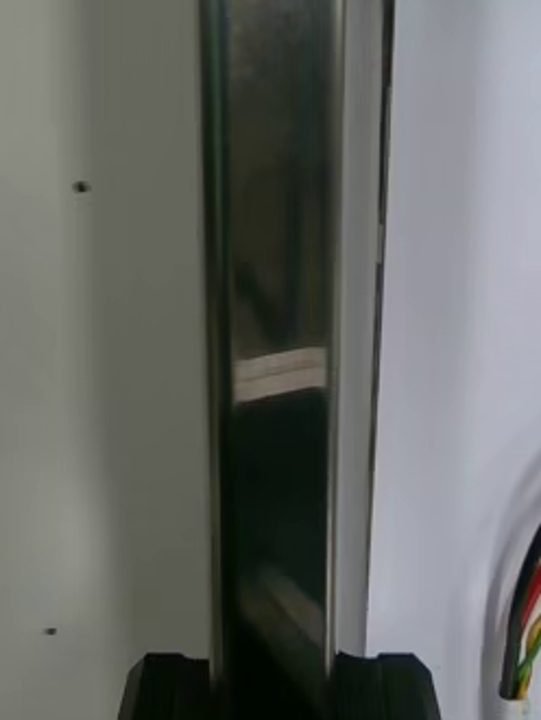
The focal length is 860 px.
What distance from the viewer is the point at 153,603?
0.441ft

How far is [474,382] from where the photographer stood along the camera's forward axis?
0.128 m

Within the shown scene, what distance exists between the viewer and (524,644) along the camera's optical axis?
146 millimetres

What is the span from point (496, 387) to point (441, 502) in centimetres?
2.0

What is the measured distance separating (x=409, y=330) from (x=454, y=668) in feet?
0.196

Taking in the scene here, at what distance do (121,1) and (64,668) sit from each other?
0.098 metres

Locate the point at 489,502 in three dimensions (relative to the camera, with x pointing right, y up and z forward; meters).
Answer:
(0.034, -0.022, 0.136)

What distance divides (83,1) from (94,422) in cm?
5.7

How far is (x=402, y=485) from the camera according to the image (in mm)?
132

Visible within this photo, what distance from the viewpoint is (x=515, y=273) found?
12.3 centimetres

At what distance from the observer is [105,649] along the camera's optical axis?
136 mm

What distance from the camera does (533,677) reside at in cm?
15.0

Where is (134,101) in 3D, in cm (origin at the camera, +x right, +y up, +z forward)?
(-1.8, 3.3, 10.9)

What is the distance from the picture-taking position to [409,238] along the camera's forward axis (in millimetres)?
119

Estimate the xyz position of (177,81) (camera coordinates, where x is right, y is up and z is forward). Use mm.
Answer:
(-12, 36, 108)

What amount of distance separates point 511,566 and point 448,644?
0.055 ft

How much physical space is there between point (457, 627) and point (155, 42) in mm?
101

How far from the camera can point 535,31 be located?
11.1 centimetres
